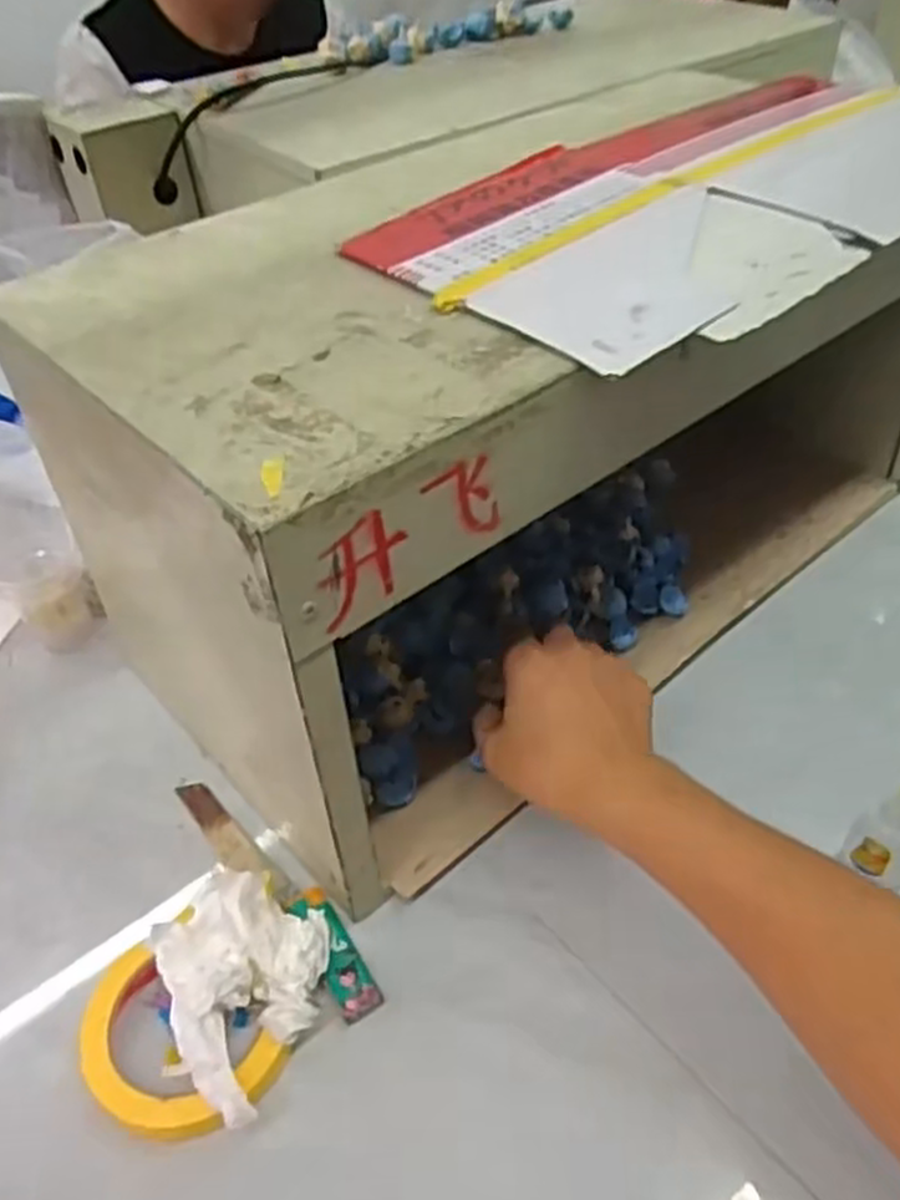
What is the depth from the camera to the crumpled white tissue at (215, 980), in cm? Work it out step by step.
Opposite edges: (236, 872), (236, 1127)
Real span across the line of sight ≈ 13.1 cm
Apparent span = 1127 − 872 = 255 px
Focal length ≈ 930 px
Distance from the camera = focal length × real span ÷ apparent span = 930 × 13.1 ÷ 255 = 47.8 cm
